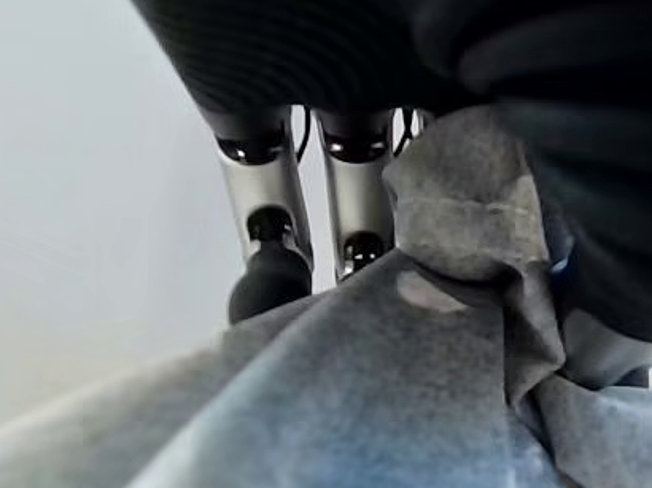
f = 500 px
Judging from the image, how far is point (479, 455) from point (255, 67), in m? Somewhere around 0.075 m.
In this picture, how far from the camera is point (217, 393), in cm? 9.5 cm from the camera.
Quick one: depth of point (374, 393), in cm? 9.1 cm.
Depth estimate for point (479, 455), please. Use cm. It's about 7.9 cm away.
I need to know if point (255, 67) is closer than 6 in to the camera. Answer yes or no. Yes
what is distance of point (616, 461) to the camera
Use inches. The depth is 2.9 in.
